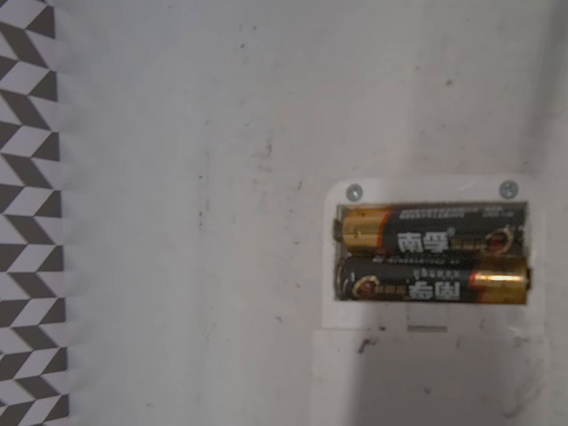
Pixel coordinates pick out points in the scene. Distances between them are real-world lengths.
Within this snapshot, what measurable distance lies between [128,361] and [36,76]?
0.274 metres

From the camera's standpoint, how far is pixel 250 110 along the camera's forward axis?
18.7 cm

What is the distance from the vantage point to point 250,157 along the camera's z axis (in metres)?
0.187

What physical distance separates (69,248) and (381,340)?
415mm

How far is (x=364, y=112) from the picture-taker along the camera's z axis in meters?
0.131

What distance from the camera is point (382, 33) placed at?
0.127 meters

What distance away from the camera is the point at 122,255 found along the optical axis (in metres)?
0.327

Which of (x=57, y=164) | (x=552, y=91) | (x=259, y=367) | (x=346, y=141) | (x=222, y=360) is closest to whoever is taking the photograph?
(x=552, y=91)

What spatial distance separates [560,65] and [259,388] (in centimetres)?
16.1

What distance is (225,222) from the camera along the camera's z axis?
0.203 metres

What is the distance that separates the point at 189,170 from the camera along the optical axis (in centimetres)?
23.5

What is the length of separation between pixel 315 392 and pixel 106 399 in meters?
0.338

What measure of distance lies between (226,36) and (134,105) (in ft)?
0.374

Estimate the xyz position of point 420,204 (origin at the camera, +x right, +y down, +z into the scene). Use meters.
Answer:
(0.034, -0.002, 0.094)

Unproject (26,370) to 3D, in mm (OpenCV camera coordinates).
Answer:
(-253, 157, 473)

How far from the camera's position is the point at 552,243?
78 millimetres

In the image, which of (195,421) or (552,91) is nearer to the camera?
(552,91)

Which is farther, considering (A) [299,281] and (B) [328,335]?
(A) [299,281]

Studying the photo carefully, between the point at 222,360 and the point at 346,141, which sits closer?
the point at 346,141

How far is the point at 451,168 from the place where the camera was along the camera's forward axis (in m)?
0.101

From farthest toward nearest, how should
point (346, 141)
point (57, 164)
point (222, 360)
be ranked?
point (57, 164), point (222, 360), point (346, 141)

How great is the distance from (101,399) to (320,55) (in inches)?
13.92

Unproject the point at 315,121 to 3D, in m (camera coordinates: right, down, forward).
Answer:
(0.013, -0.030, 0.152)
